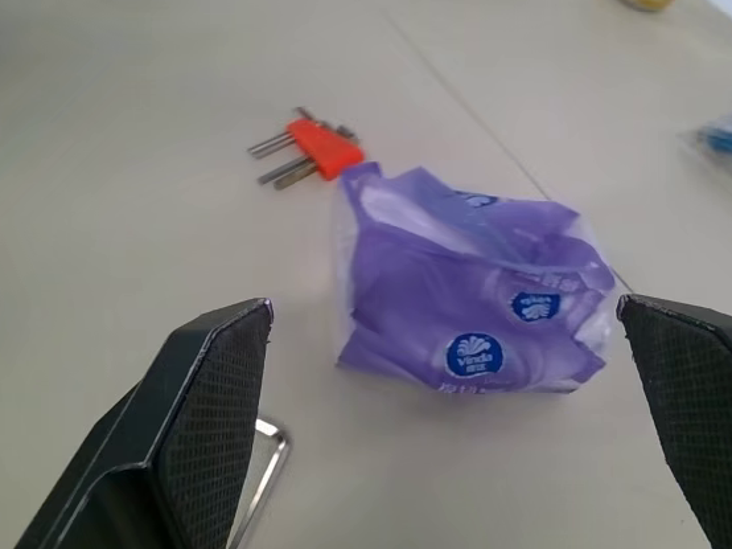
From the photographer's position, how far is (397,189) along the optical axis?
9.79 inches

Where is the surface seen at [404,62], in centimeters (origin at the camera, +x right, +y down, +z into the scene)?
(3.0, -16.2, 40.1)

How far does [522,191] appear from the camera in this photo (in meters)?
0.350

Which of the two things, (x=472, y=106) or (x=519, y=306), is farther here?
(x=472, y=106)

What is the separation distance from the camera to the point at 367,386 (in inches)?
9.62

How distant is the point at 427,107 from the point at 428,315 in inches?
8.36

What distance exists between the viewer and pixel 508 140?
1.236 feet

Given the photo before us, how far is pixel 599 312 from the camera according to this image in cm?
22.3

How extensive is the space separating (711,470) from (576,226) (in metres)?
0.189

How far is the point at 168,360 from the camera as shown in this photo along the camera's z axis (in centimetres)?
7.1

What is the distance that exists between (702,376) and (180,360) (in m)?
0.075

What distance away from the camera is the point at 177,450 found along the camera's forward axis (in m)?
0.062

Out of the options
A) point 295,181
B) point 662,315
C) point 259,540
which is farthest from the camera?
point 295,181

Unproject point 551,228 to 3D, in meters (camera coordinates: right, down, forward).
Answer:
(0.088, -0.022, 0.247)

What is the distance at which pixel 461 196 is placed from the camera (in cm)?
26.5

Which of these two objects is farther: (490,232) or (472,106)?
(472,106)

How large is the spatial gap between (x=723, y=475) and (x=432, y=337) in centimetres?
14.8

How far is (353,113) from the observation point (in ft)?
1.162

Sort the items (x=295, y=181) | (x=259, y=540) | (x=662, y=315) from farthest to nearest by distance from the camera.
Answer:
1. (x=295, y=181)
2. (x=259, y=540)
3. (x=662, y=315)

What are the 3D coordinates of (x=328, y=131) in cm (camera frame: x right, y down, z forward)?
(-2.4, -9.0, 33.3)

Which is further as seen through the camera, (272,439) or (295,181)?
(295,181)

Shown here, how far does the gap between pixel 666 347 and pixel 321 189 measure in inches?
9.65

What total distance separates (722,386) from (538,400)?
189 mm
